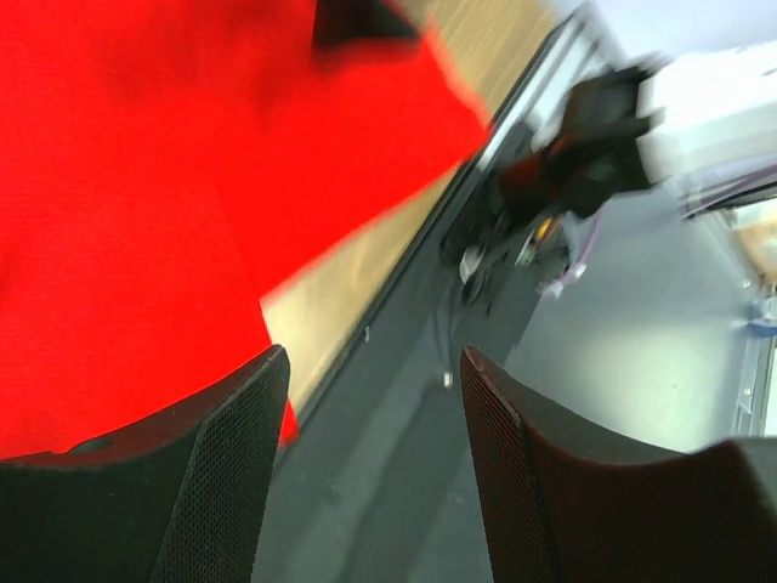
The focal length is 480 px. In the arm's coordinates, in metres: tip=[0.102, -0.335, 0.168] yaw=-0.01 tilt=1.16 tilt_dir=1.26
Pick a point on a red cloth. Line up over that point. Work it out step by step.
Red cloth: at (185, 160)
Where the gripper would land: (229, 373)
Gap right in the image ~ -0.035 m
Gap up in the image ~ 0.126 m
Image right, in the arm's axes = (cos(yaw), sin(yaw)) = (cos(-0.01), sin(-0.01)) = (1.000, -0.010)
Image up, in the arm's axes = (-sin(yaw), cos(yaw)) = (0.010, 1.000)
Move = gap right * image right + gap up * image up = -0.035 * (1.000, -0.010) + 0.126 * (0.010, 1.000) = (-0.034, 0.126) m
Target = tip + move = (0.102, -0.335) + (-0.034, 0.126) = (0.068, -0.209) m
Distance to move = sqrt((-0.034)**2 + 0.126**2) = 0.131 m
Lined up already (within 0.02 m)? 0.131 >= 0.02, so no
